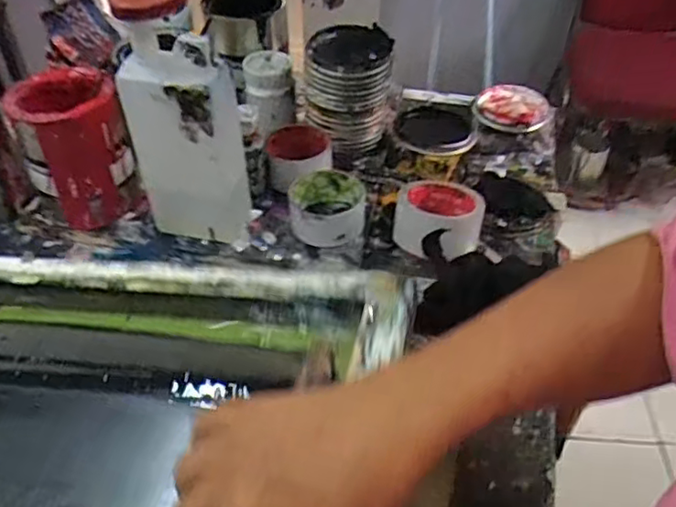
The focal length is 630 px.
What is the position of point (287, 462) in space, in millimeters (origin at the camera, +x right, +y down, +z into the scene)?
(-24, 98, 295)

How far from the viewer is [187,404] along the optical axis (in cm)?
48.8

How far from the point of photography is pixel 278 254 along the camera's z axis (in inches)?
27.09

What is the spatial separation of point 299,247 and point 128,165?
8.29 inches

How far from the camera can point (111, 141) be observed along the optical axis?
2.189 feet

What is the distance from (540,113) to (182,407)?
65.7 cm

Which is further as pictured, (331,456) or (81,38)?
(81,38)

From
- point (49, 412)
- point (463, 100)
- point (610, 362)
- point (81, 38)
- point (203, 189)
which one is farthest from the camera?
point (463, 100)

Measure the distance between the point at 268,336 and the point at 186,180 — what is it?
0.679ft

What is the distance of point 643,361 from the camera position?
394 millimetres

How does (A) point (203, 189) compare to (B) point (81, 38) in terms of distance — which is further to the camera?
(B) point (81, 38)

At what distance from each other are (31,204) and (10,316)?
191mm

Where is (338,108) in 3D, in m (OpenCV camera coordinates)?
(0.001, -0.173, 0.753)

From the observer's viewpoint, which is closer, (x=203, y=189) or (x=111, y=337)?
(x=111, y=337)

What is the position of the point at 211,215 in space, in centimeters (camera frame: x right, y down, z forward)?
(-13.5, -4.1, 67.3)

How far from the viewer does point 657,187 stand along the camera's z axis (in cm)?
212.9

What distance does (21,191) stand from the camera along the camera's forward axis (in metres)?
0.74

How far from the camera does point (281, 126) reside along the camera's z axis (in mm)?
809

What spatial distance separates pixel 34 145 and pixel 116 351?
0.817ft

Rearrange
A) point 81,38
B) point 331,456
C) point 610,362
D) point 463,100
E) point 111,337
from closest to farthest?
point 331,456, point 610,362, point 111,337, point 81,38, point 463,100

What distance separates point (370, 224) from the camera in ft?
2.36

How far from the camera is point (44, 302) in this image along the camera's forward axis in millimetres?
601

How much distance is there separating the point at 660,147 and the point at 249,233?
1.80 metres
